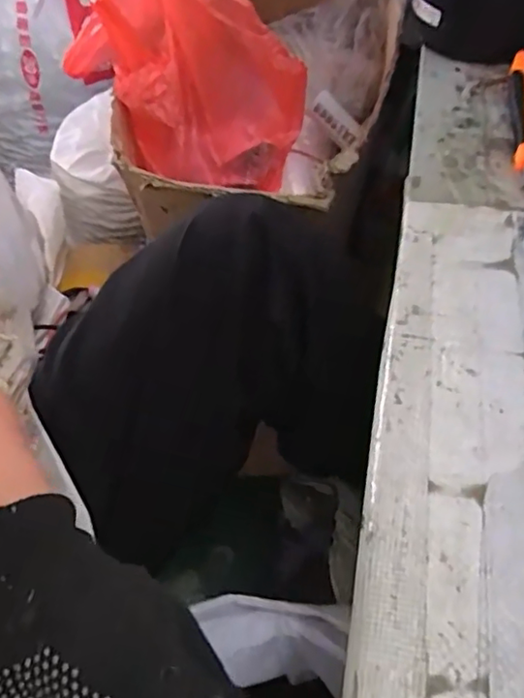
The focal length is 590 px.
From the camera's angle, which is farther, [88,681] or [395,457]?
[395,457]

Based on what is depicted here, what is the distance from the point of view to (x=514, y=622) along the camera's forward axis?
9.21 inches

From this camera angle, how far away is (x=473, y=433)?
27.7 cm

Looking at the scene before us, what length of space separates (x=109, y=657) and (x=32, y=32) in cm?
100.0

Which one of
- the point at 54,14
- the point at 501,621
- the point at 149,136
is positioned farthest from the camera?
the point at 54,14

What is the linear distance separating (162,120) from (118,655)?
51.8 centimetres

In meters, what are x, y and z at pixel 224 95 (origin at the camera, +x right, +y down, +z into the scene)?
(-0.043, -0.290, 0.663)

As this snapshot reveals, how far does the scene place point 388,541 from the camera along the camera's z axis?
253mm

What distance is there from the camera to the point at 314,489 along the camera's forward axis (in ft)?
2.39

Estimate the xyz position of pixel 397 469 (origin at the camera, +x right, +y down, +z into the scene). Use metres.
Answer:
(0.063, 0.055, 0.272)

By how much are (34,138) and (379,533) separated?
106.4 cm

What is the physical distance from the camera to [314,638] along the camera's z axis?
34.1 centimetres

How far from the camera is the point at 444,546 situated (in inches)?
9.82

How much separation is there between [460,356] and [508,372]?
0.03 meters

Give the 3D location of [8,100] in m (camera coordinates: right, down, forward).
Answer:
(-0.448, -0.440, 1.026)

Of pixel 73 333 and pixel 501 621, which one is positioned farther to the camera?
pixel 73 333

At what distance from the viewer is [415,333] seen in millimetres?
314

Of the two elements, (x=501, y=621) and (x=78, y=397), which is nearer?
(x=501, y=621)

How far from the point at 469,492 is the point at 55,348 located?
0.939 feet

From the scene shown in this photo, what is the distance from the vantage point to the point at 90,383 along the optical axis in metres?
0.41

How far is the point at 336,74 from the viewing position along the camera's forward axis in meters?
0.73

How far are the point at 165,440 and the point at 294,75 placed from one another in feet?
1.46

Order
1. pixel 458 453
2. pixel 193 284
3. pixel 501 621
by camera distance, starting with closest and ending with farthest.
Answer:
pixel 501 621
pixel 458 453
pixel 193 284
